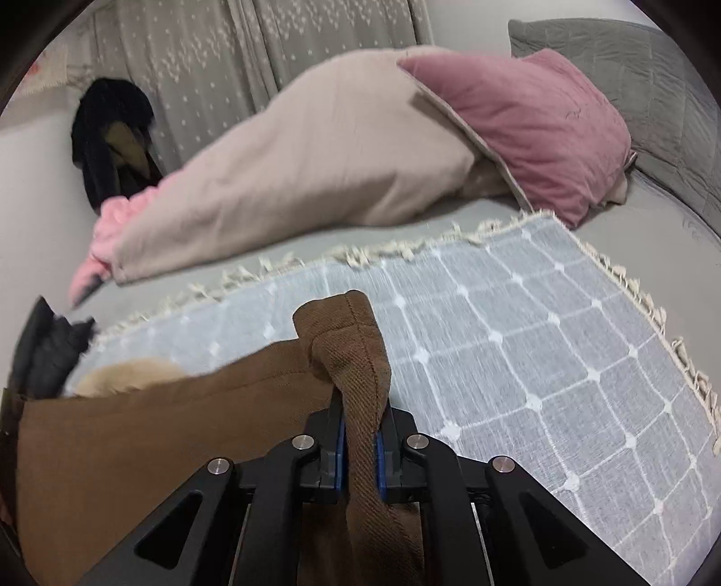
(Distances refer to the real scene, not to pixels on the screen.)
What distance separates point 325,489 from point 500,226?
396mm

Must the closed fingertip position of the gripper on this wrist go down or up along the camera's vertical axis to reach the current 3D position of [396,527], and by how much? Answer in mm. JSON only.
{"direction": "down", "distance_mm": 29}

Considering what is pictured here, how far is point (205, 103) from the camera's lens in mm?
1315

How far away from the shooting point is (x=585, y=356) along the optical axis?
18.5 cm

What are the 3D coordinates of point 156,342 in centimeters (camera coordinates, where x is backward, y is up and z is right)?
(-29.8, -4.2, -27.8)

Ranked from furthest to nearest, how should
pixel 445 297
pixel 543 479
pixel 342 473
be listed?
pixel 445 297
pixel 543 479
pixel 342 473

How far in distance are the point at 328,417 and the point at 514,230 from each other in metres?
0.367

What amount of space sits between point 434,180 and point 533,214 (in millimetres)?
158

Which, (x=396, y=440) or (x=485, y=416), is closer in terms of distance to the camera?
(x=396, y=440)

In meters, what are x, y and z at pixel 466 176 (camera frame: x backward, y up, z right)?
(-0.395, 0.221, 0.171)

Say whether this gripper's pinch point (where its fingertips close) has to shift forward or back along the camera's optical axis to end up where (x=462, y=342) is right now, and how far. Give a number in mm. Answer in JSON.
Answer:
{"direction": "forward", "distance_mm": 99}

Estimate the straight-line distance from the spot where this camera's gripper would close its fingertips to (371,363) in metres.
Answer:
0.024

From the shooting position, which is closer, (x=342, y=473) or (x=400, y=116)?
(x=342, y=473)

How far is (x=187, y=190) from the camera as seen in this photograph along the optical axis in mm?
453

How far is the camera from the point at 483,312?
24.8cm

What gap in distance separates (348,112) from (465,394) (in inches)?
18.98

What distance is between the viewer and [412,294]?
0.927ft

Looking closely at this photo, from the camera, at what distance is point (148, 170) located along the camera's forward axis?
1360mm

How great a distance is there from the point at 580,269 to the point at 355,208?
0.327 m

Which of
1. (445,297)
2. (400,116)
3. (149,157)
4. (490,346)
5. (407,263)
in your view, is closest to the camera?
(490,346)

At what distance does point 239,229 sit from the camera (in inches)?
15.95

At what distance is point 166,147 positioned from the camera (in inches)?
56.25

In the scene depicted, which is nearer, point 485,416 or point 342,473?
point 342,473

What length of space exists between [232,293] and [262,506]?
0.333 m

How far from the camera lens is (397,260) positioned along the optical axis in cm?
32.8

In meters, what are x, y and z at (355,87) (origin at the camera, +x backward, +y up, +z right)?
(-0.413, 0.438, -0.014)

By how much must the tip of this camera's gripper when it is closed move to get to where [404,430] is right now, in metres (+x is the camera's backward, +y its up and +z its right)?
(0.045, -0.002, 0.013)
